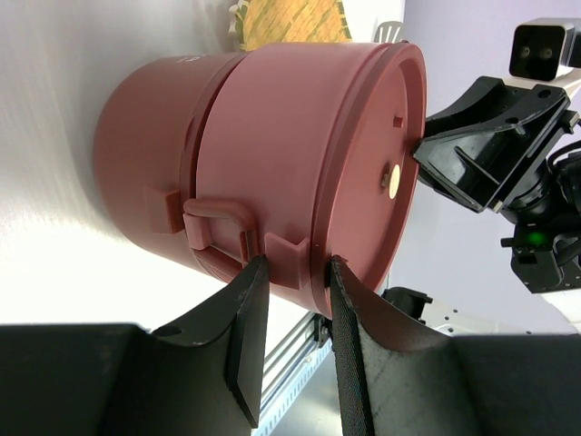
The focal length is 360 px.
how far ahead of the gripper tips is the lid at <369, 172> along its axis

Along the tool axis, the lid at <369, 172> sits beyond the tool tip by 6.1 cm.

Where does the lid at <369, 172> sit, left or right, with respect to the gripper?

To line up with the lid at <369, 172>, the gripper must shift right.

